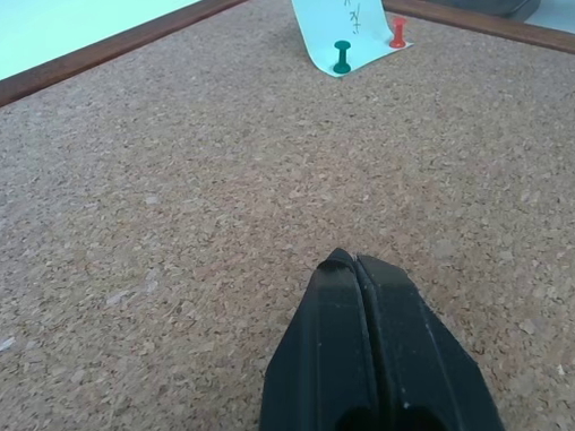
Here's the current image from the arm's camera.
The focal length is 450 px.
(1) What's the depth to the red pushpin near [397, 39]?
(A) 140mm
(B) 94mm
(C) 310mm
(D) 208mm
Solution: (D)
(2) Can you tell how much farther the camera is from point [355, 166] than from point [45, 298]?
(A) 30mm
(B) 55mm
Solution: (A)
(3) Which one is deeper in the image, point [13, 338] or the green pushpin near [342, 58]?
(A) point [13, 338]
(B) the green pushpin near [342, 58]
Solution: (B)
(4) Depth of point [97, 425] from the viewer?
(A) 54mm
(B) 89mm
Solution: (B)
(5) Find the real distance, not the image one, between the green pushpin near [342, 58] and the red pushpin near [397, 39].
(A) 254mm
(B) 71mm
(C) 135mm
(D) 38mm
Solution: (D)
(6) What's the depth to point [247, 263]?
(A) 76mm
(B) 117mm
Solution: (B)
